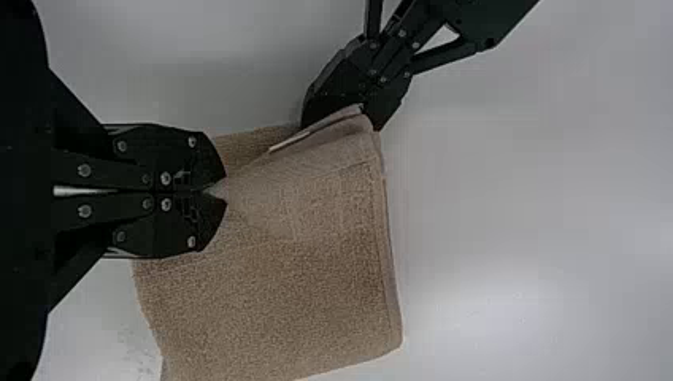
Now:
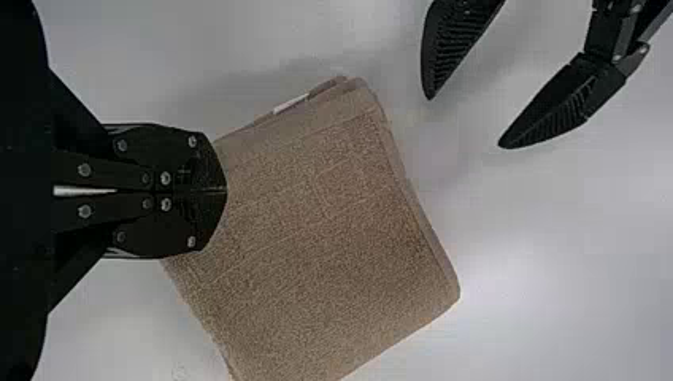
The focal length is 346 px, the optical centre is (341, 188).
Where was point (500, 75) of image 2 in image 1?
[491, 98]
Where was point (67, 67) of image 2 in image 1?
[60, 32]
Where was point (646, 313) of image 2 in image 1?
[618, 365]
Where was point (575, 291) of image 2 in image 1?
[542, 328]
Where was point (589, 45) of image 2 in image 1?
moved
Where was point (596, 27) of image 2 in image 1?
moved
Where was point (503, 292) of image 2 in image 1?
[464, 316]
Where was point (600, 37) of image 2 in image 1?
moved
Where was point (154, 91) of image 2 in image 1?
[139, 66]
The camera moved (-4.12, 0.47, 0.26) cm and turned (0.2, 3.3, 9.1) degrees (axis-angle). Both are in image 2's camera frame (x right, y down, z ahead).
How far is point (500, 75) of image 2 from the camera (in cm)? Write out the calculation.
Same point in image 1: (491, 98)
Lens distortion: small
Without the rotation = (491, 98) rotated by (-0.2, -3.3, -9.1) degrees = (452, 81)
Parallax in x = 452 - 500 = -48 px
Pixels from centre = 452 - 341 = 111 px
Depth = (focal length * move right - pixels from centre * move ahead) / parallax = (346 * (-4.12) - 111 * 0.26) / (-48) = (-1425.52 - 28.86) / (-48) = -1454.38 / (-48) = 30.3 cm
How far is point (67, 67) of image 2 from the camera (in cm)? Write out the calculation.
Same point in image 1: (60, 32)
Lens distortion: small
Without the rotation = (60, 32) rotated by (-0.2, -3.3, -9.1) degrees = (3, 76)
Parallax in x = 3 - 67 = -64 px
Pixels from centre = 3 - 341 = -338 px
Depth = (focal length * move right - pixels from centre * move ahead) / parallax = (346 * (-4.12) - (-338) * 0.26) / (-64) = (-1425.52 - (-87.88)) / (-64) = -1337.64 / (-64) = 20.9 cm
